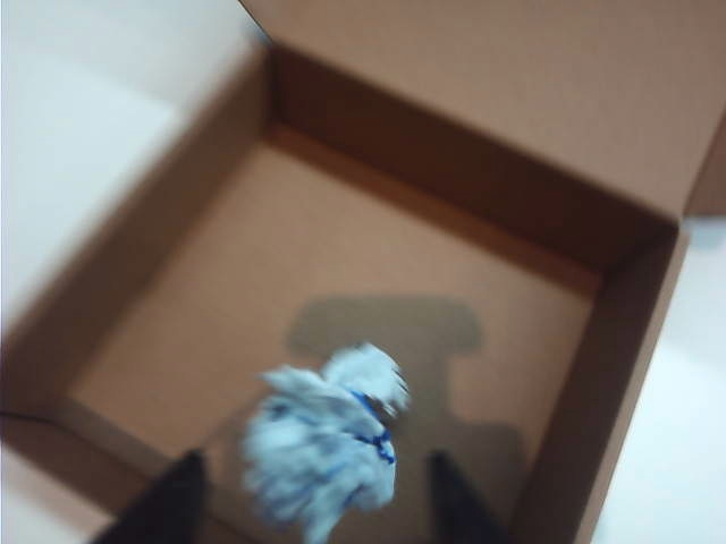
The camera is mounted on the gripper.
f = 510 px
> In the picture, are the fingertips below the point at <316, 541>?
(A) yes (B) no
(B)
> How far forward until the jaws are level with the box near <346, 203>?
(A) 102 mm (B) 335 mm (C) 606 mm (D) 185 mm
(D)
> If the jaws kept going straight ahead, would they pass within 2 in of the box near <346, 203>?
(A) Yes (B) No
(A)
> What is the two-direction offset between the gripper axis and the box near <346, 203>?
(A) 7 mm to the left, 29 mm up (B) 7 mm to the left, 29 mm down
(B)
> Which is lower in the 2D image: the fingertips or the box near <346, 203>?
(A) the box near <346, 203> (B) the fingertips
(B)
